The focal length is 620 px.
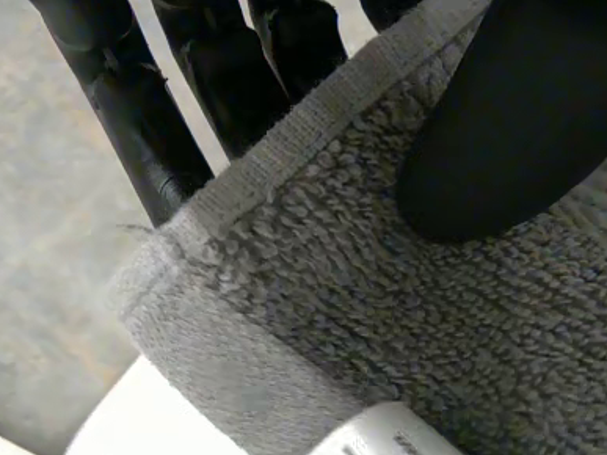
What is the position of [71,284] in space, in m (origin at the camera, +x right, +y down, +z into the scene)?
(-0.196, 0.049, 0.544)

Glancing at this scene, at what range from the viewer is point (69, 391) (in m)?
0.563

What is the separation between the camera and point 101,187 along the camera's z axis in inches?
20.96

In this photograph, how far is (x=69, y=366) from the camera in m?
0.558

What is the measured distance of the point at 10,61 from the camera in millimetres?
498

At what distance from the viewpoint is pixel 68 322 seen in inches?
21.65

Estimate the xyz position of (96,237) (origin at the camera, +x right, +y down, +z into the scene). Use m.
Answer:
(-0.173, 0.009, 0.540)

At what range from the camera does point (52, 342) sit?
550 mm

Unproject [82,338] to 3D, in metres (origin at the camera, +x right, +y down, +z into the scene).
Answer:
(-0.191, 0.097, 0.556)

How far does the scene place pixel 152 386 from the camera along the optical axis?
19.33 inches

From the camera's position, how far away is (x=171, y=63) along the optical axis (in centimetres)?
52.4

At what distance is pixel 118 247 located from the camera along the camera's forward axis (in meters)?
0.545
